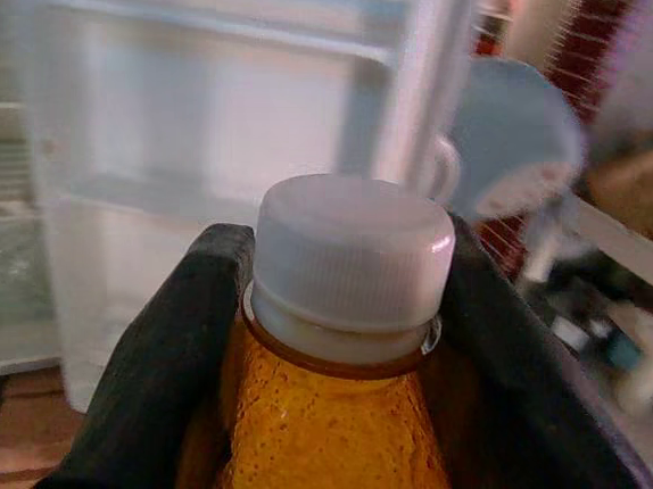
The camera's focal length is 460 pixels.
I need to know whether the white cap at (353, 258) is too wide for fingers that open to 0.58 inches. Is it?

Yes.

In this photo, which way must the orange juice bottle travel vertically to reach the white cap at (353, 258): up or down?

Up.

